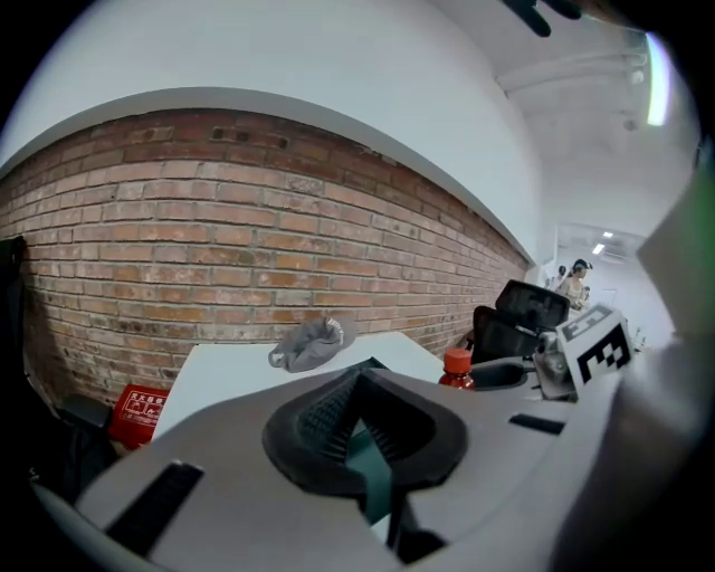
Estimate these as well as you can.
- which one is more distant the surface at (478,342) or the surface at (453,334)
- the surface at (453,334)
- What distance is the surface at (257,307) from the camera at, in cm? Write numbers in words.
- forty-seven centimetres
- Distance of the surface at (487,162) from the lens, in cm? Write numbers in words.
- sixty-three centimetres
